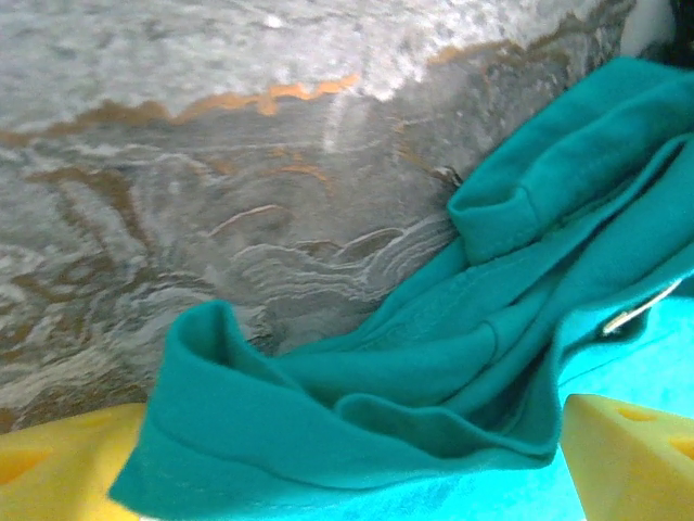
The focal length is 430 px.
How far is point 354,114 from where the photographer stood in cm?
8.5

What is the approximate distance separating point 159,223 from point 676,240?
0.102 m

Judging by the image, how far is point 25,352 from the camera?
0.076 metres

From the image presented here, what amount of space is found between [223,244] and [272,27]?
40 millimetres

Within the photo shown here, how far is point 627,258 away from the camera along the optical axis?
87mm

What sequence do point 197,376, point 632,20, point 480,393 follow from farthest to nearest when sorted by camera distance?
1. point 632,20
2. point 480,393
3. point 197,376

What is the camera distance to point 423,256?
4.25 inches

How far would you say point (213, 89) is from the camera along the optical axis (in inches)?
2.84

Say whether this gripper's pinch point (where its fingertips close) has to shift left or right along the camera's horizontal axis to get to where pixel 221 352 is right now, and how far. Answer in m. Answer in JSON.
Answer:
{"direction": "left", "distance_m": 0.024}

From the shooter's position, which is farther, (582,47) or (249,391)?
(582,47)

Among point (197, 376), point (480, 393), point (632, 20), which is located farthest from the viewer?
point (632, 20)

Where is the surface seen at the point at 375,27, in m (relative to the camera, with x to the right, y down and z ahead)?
(0.004, -0.044, 0.080)

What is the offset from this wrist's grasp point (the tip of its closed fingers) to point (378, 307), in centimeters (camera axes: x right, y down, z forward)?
(0.5, -2.3, 1.5)

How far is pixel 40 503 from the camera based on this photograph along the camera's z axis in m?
0.060

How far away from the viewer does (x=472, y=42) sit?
9.0 cm

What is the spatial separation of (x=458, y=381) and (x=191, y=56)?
0.254 feet

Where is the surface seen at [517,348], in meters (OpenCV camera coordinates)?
(0.034, 0.018, 0.088)

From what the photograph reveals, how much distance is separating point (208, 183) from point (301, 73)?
0.087 feet

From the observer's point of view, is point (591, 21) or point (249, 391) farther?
point (591, 21)

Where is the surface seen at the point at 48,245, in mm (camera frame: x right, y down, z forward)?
(-51, -3, 71)

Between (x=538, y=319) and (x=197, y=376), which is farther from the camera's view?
(x=538, y=319)

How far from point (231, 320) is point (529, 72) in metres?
0.087

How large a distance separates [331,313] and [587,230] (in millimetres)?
61

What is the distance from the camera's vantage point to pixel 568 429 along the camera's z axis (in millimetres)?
90

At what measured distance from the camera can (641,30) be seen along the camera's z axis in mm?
110

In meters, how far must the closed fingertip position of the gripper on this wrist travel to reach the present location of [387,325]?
0.023
